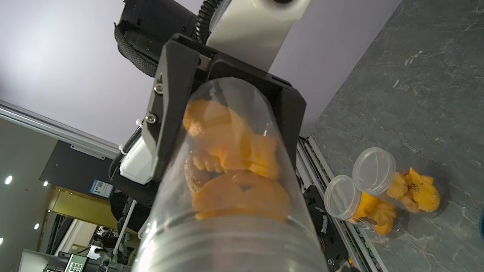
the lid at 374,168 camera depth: 35.9 centimeters
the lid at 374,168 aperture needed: 5.7 centimeters
